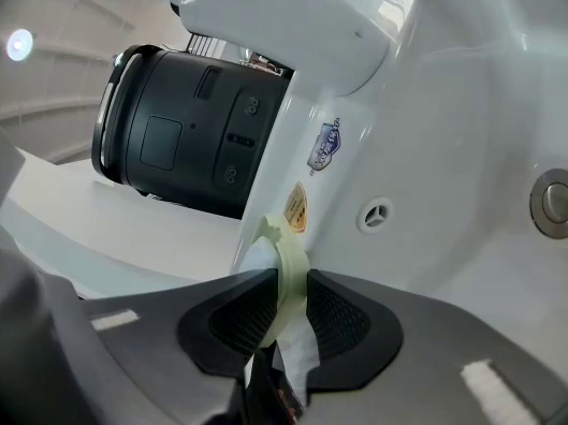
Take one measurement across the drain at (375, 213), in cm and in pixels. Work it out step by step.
Actual size ≈ 2.6 cm
Opposite edges: (361, 231), (388, 198)
Size in the image = √((388 - 361)² + (231 - 198)²) = 43 px
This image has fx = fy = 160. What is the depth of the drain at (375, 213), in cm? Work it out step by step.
Distance from the camera = focal length · actual size / size in the image = 160 · 2.6 / 43 = 9.7 cm
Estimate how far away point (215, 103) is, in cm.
42.6
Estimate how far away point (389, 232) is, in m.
0.100
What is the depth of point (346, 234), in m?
0.100
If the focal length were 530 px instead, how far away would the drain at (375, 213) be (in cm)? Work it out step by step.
Distance from the camera = focal length · actual size / size in the image = 530 · 2.6 / 43 = 32.0 cm
